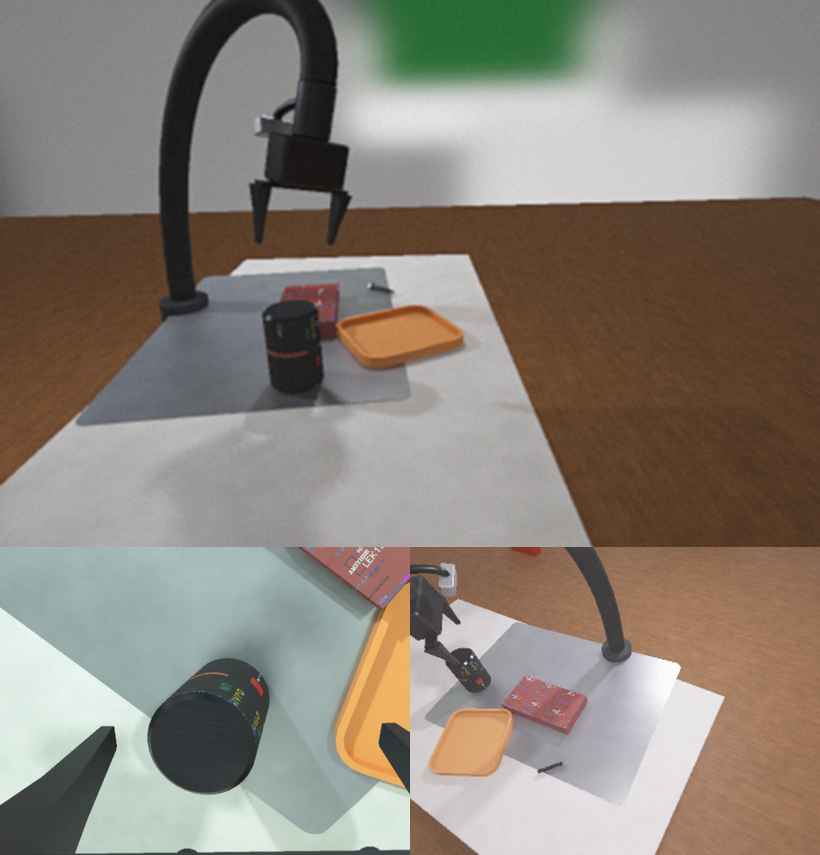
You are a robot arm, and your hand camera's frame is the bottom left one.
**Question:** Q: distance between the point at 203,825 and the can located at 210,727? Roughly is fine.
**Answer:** approximately 20cm

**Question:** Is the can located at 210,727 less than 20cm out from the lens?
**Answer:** no

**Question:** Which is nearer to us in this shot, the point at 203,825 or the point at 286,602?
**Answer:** the point at 286,602

